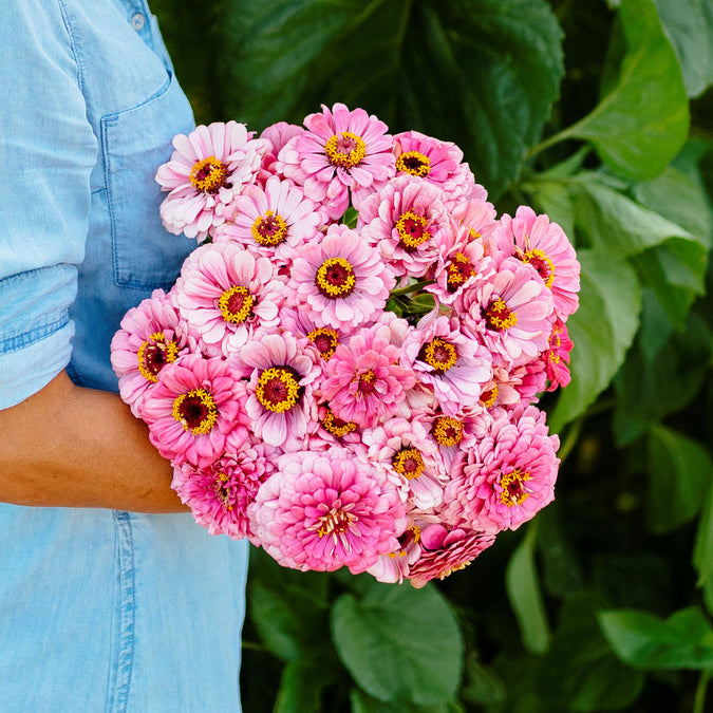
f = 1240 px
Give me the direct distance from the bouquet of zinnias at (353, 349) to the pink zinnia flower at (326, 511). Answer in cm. 9.8
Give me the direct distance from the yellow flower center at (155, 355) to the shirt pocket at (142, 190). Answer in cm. 11.7
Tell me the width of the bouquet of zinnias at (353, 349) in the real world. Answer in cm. 30.9
